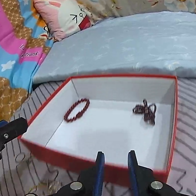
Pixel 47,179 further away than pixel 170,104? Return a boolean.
False
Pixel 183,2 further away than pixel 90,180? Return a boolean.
True
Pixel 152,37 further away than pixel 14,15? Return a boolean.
False
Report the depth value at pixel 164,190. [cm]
6.1 centimeters
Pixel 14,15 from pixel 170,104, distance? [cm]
82.4 centimeters
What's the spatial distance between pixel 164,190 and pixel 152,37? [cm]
59.1 centimeters
